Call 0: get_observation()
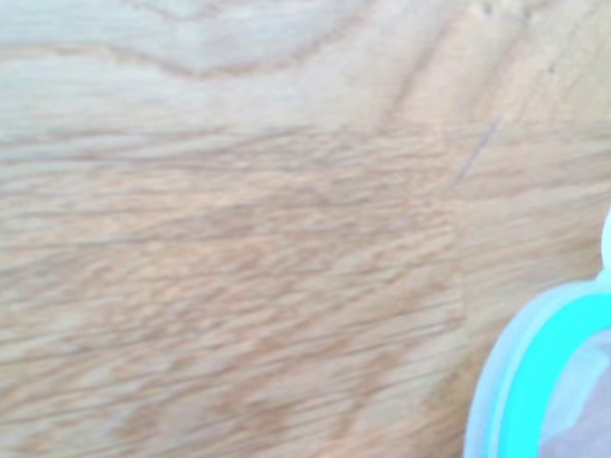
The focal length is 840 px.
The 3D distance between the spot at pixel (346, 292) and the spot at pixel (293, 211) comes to 1.6 centimetres.
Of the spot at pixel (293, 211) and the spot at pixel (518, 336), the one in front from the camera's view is the spot at pixel (293, 211).
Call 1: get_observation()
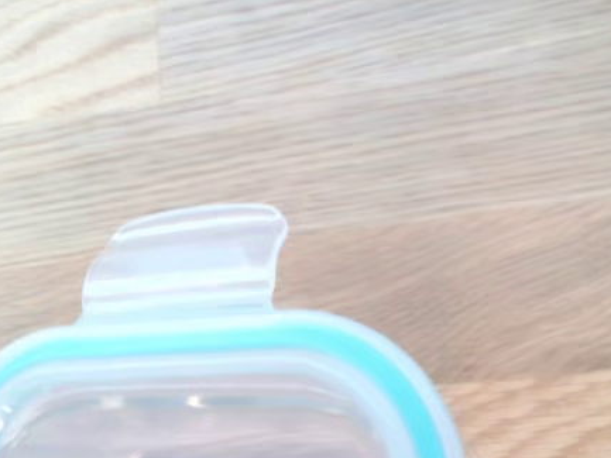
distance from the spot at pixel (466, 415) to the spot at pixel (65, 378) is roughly 12.2 centimetres
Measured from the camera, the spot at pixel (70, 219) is 27.8 centimetres away.
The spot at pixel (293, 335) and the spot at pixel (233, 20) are 10.9 centimetres apart.
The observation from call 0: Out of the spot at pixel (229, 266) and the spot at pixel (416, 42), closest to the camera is the spot at pixel (229, 266).
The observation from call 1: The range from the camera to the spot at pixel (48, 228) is 27.9 centimetres.
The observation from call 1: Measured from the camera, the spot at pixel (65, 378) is 25.9 centimetres away.
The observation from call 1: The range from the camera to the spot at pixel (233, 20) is 28.6 centimetres.
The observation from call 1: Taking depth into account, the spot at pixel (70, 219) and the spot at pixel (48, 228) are 0.8 centimetres apart.
